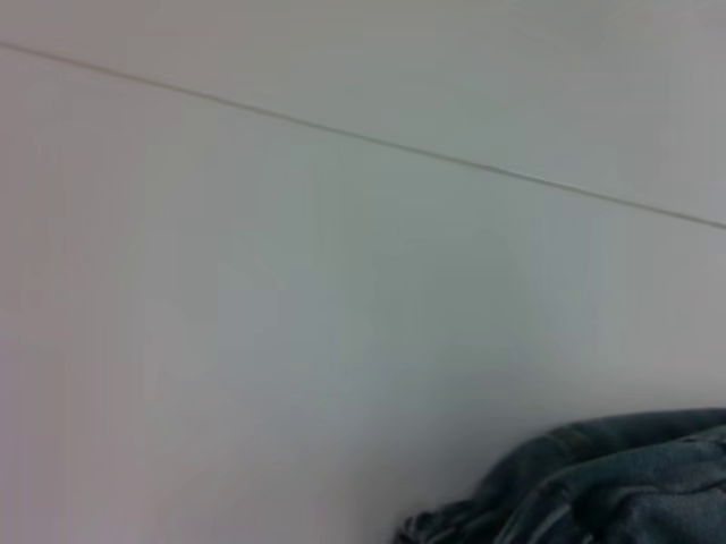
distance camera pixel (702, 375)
14.0 in
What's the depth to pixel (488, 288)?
13.1 in
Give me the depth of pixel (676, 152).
19.1 in
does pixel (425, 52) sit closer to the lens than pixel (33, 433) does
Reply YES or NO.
NO
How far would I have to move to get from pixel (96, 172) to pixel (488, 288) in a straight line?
7.2 in
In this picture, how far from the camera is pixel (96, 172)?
11.2 in
